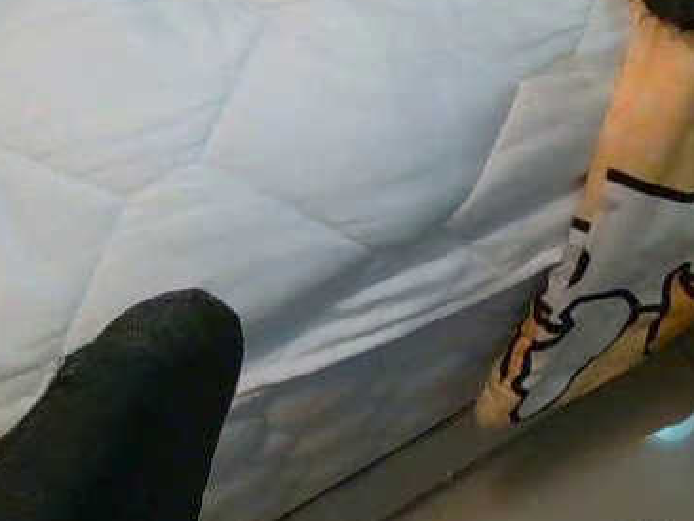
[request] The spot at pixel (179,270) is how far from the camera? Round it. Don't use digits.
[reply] thirty-two centimetres
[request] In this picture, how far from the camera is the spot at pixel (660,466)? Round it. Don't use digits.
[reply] eighty-three centimetres
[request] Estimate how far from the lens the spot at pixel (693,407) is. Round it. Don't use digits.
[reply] eighty-five centimetres
